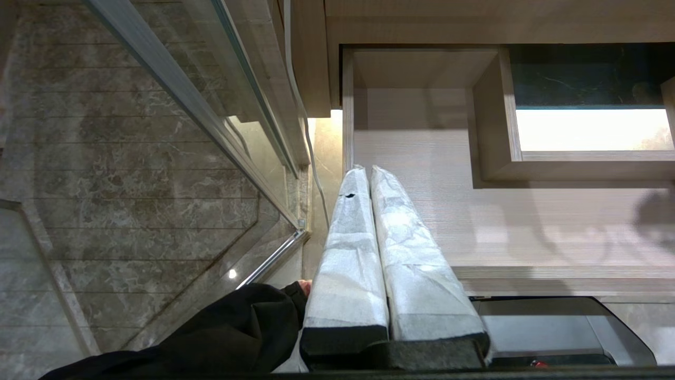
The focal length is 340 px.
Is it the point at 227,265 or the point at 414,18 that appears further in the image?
the point at 227,265

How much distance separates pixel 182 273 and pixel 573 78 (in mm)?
882

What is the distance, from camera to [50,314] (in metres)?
0.744

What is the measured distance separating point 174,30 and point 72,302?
803 mm

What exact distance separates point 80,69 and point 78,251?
19.09 inches

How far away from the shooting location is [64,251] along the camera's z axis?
30.45 inches

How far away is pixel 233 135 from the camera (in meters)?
0.321

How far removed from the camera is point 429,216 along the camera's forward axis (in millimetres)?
566

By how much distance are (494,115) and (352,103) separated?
0.223 meters

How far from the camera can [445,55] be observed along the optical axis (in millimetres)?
514

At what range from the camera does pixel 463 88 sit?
61.2cm

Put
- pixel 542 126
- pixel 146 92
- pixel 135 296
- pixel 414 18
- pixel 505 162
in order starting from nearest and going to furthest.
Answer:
pixel 414 18 → pixel 505 162 → pixel 542 126 → pixel 135 296 → pixel 146 92

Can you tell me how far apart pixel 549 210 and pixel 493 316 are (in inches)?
7.93

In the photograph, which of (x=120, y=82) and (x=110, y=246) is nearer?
(x=110, y=246)

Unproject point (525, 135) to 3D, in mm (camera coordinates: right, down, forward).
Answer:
(336, -100, 598)

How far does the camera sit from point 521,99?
62.1 cm

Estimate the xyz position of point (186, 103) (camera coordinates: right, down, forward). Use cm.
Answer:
(-9.5, -5.7, 21.9)

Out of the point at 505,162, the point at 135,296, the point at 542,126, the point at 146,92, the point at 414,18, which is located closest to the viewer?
the point at 414,18

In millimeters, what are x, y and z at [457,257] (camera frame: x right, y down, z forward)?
(199, 105, 550)

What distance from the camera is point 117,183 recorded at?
811 mm

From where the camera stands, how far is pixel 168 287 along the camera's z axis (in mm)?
746

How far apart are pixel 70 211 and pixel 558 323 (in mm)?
1019

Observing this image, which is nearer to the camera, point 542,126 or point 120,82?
point 542,126
